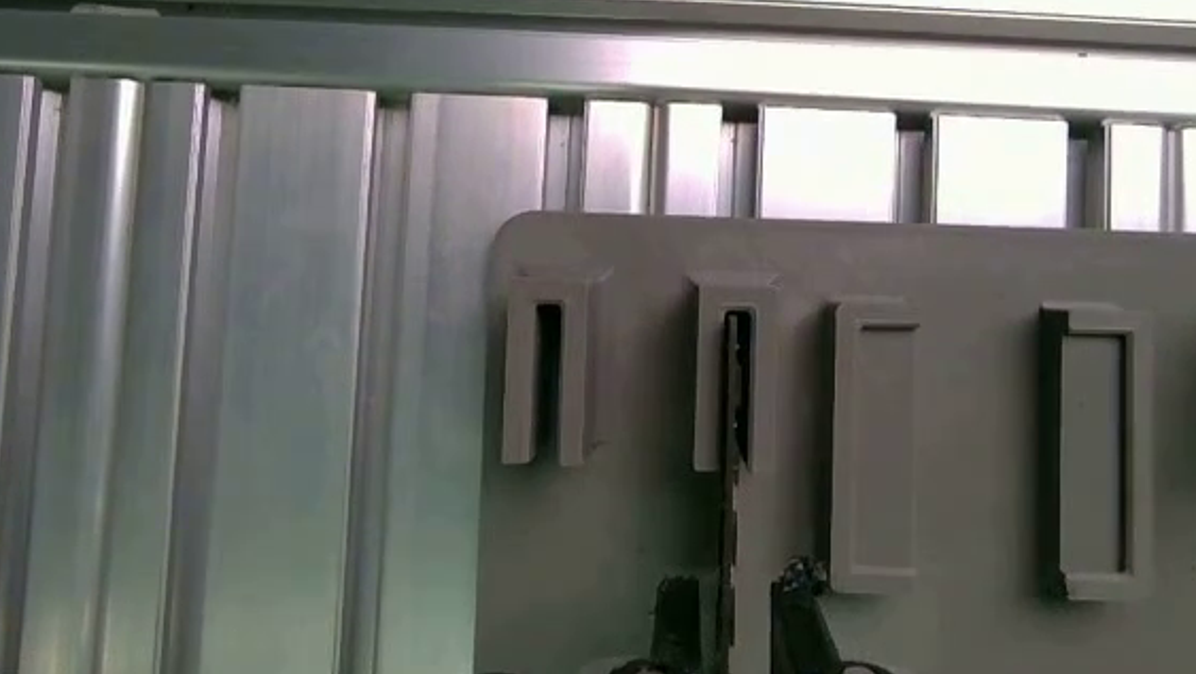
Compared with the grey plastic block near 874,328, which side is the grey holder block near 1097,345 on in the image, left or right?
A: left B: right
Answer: B
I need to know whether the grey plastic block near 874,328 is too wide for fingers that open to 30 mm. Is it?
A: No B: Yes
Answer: A
